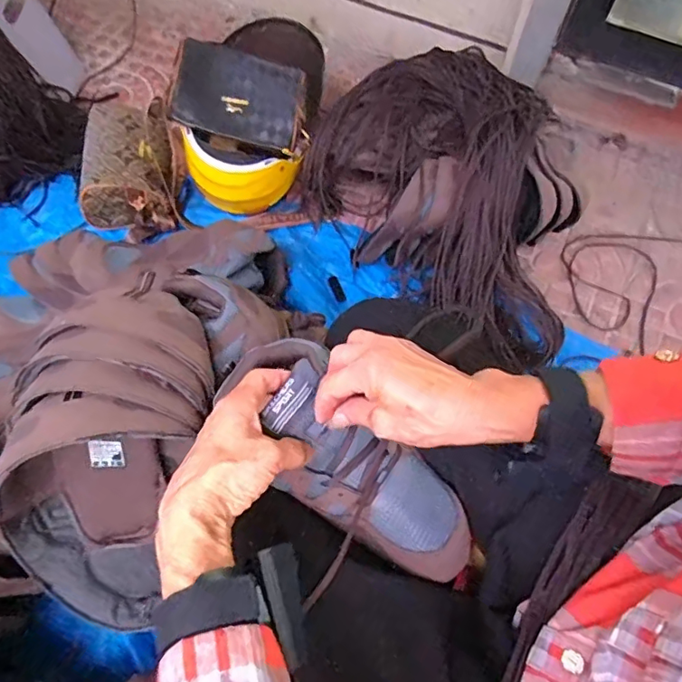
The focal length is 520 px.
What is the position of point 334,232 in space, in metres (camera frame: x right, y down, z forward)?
(-0.013, -0.206, 0.995)

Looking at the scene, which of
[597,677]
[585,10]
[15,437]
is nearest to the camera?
[597,677]

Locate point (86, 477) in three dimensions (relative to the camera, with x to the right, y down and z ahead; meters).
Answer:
(-0.218, 0.117, 0.448)

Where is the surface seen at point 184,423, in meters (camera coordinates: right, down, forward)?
(-0.126, 0.067, 0.421)

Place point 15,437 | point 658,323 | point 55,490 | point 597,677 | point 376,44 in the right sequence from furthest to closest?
point 376,44 > point 658,323 > point 55,490 > point 15,437 > point 597,677

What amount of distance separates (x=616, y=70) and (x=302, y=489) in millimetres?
1236

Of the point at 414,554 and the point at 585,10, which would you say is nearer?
the point at 414,554

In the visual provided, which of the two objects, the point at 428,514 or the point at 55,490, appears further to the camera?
the point at 55,490

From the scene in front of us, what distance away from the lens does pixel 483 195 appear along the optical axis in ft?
2.80

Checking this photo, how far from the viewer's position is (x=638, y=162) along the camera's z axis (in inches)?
43.35

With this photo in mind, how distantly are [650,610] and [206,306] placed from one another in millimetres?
412

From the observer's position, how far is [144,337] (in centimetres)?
41.5

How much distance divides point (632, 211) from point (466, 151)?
42.0 centimetres

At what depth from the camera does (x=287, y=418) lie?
38.2 centimetres

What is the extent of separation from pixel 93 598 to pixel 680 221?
3.795 feet

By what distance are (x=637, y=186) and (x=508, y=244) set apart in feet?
1.35

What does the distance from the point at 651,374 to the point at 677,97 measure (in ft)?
3.80

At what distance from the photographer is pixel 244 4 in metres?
1.26

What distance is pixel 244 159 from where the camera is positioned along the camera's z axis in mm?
863

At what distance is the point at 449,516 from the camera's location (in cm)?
40.8

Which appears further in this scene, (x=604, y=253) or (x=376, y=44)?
(x=376, y=44)

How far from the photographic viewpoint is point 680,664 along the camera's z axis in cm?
20.9

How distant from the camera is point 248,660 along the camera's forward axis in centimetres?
25.3
